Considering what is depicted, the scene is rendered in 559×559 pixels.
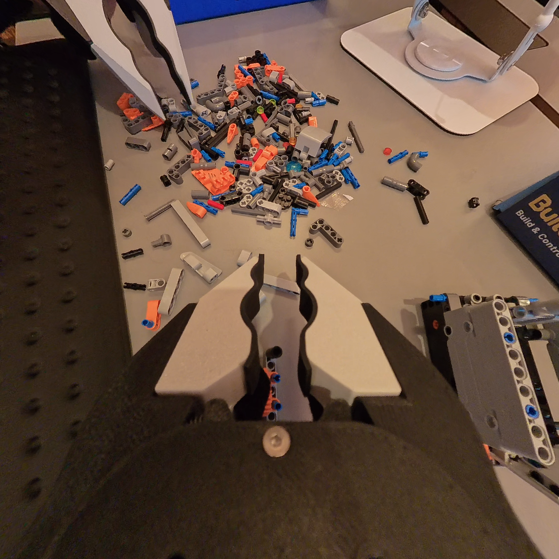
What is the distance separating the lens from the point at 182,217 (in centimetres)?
20.8

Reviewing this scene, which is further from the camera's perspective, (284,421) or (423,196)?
(423,196)

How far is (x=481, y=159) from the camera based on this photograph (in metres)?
0.255

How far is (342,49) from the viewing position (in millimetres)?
316

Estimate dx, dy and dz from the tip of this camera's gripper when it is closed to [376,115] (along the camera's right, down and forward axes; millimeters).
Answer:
(113, -177, 121)

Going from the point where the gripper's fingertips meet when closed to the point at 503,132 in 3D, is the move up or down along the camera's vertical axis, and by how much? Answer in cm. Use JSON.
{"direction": "up", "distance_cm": 15.4}

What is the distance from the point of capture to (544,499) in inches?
6.00

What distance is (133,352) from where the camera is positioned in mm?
175

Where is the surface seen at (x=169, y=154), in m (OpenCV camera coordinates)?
(-0.110, -0.125, 0.235)

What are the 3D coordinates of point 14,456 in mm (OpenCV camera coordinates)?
(-152, 101, 134)

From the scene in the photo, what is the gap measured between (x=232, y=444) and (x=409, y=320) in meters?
0.184

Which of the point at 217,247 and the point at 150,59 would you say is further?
the point at 150,59

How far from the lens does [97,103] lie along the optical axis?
263 mm

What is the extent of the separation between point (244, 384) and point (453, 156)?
31.9cm

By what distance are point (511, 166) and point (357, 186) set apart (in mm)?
177

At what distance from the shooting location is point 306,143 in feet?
0.764

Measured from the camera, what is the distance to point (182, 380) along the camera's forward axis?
0.065 m

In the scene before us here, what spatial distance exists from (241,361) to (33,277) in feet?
0.649

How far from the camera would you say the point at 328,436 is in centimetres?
5.0

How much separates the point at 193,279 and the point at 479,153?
0.329 metres

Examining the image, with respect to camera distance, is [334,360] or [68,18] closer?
[334,360]

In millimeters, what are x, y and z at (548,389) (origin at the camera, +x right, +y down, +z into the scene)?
(202, 82, 176)

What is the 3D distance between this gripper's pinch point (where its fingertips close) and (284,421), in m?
0.114

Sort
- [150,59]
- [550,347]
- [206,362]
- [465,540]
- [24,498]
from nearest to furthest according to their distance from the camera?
[465,540] → [206,362] → [24,498] → [550,347] → [150,59]

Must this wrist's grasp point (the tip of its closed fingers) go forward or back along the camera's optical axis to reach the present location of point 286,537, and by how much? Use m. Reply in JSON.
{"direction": "back", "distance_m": 0.115}

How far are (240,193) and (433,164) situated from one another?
208 mm

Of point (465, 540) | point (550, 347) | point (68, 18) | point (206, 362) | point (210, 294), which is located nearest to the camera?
point (465, 540)
